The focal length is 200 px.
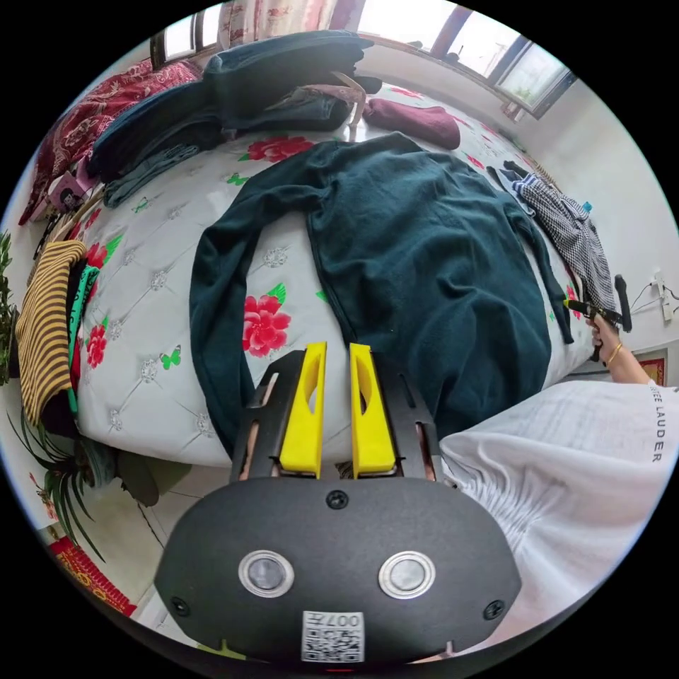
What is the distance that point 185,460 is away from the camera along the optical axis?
198 millimetres

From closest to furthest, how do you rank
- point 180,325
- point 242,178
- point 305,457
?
point 305,457, point 180,325, point 242,178

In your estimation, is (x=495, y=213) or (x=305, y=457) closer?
(x=305, y=457)

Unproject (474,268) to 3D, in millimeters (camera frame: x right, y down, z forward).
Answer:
(220, -126, 272)

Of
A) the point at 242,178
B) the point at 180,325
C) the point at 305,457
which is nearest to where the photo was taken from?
the point at 305,457

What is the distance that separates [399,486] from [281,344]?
0.697ft

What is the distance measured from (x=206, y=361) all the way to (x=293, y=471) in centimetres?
17.7

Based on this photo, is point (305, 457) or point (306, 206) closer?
point (305, 457)

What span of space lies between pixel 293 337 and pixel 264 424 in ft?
0.575

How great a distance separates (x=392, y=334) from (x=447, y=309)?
0.310 feet

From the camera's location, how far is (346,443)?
22.8 cm

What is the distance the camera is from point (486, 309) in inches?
10.36

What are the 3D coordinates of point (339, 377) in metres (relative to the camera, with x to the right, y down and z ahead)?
(-0.002, 0.039, 0.238)

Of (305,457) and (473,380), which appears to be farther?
(473,380)

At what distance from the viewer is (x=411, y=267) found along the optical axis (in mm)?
263

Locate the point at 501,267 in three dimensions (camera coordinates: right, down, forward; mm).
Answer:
(302, -147, 288)

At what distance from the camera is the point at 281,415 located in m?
0.076

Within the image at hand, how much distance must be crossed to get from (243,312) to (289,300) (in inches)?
2.39

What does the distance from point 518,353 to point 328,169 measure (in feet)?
1.518

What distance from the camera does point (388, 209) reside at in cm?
27.7

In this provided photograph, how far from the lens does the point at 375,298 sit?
25.4 centimetres

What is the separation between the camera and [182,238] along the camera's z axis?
0.790 ft

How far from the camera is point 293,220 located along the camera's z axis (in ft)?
0.882
